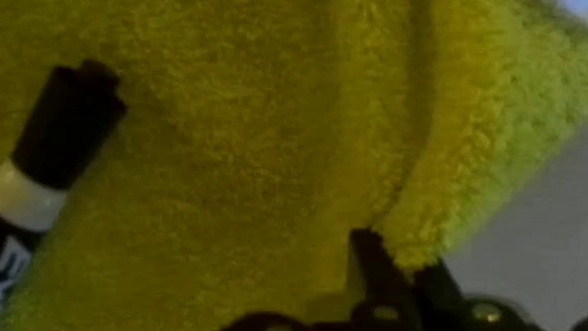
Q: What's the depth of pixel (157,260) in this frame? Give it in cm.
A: 18.4
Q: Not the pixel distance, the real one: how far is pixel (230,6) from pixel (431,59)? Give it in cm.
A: 4.6
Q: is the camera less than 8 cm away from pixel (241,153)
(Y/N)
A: N
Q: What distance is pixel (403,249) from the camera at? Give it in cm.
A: 15.7
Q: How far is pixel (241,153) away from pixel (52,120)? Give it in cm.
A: 4.3
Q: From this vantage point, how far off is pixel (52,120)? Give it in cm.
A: 16.1
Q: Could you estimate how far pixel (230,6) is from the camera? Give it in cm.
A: 16.9
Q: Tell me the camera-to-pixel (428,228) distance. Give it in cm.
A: 14.9
